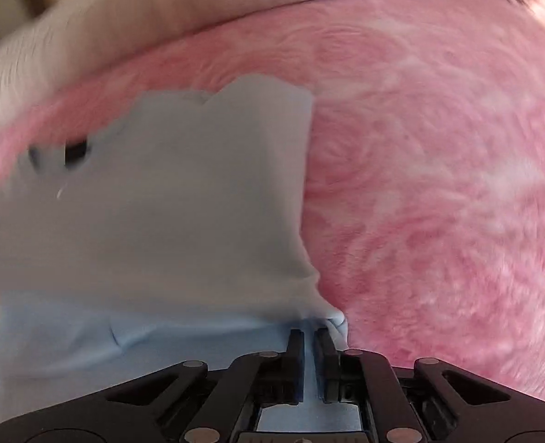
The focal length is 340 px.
Estimate how far the point at [413, 385] lies from the small black tag at [75, 150] in the physical scene. Answer in centimetres. Answer in a sentence.
Answer: The distance is about 32.9 cm.
Estimate how far the point at [317, 216] lies from the point at [469, 152] in the physical scene. Answer in centimetres. Answer in a sentence.
Answer: The distance is about 12.0 cm.
Estimate how far the point at [470, 149] lies from the point at [390, 48] in the physical scene. Answer in centimetres. Answer in a sentence.
Answer: The distance is about 16.3 cm.
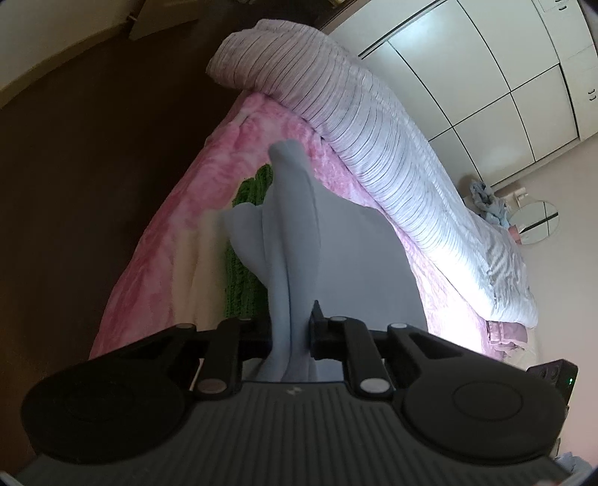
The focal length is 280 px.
Estimate how far the point at [520, 170] lies from the point at [489, 163] in the physical scene. Answer in centimetres. Answer in a sentence.
Answer: The distance is about 39.9 cm.
Estimate how far the white striped duvet at [374, 150] lies from the point at [202, 170] in the physical scene. Answer in centimetres. Answer in a sentence.
Answer: The distance is about 39.3 cm.
Estimate how far the point at [63, 221] lies from the point at [528, 252] in the physical scene. Answer in centimetres. Answer in a sentence.
Answer: The distance is about 275.5 cm.
